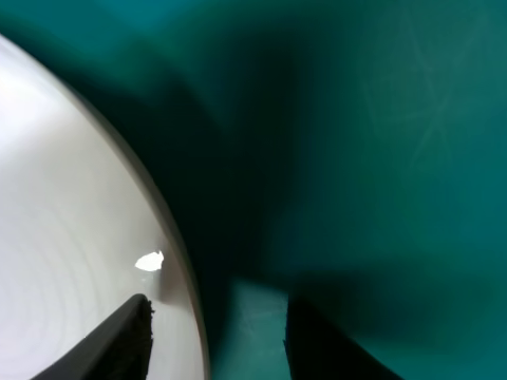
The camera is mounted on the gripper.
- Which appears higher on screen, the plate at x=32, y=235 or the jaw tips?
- the plate at x=32, y=235
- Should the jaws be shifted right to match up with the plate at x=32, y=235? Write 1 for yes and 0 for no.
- 0
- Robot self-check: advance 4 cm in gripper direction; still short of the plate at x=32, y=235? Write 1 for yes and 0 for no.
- 0
